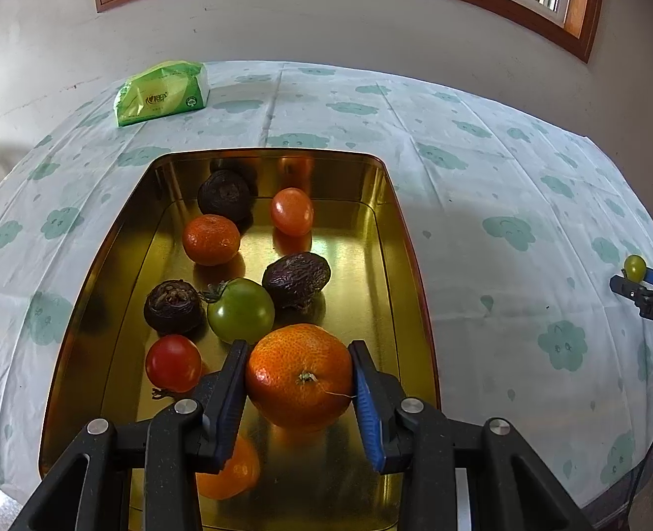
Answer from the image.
Does the camera see the spot at pixel (x=409, y=32) at a greater distance than the spot at pixel (x=540, y=176)? Return a boolean. True
How far is the spot at pixel (x=76, y=339) from where the picture was taken (cm)? 11.1
Which is closer: the spot at pixel (x=528, y=167), the spot at pixel (x=327, y=526)? spot at pixel (x=327, y=526)
Could you tell me how far apart the spot at pixel (x=76, y=339) and the spot at pixel (x=330, y=25) really are (cm)? 84.7
How much distance lies between the spot at pixel (x=409, y=32) and the spot at pixel (x=528, y=167), point to point (cm)? 55.1
In the actual world, the spot at pixel (x=540, y=176) is how far from the spot at pixel (x=327, y=526) (cm)? 46.0
